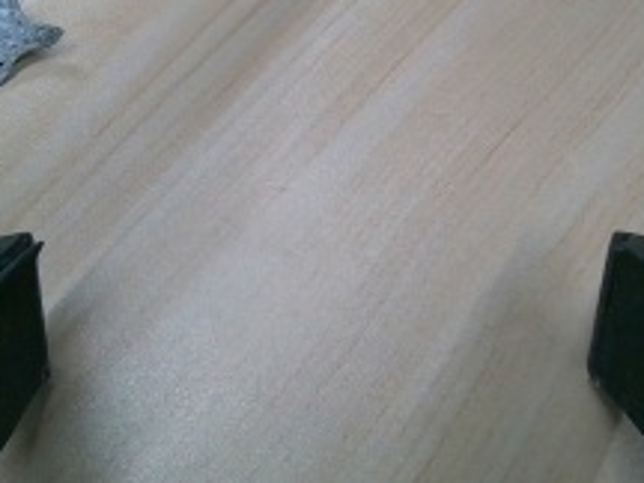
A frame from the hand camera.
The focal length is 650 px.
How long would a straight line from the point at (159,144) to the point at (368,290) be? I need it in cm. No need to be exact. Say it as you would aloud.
five centimetres

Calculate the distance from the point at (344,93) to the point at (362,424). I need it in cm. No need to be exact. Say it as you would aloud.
six centimetres

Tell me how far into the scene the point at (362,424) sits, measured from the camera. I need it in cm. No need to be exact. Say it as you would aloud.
ten centimetres

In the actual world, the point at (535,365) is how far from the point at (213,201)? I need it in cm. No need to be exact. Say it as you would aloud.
six centimetres

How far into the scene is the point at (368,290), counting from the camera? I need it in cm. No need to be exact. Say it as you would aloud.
eleven centimetres

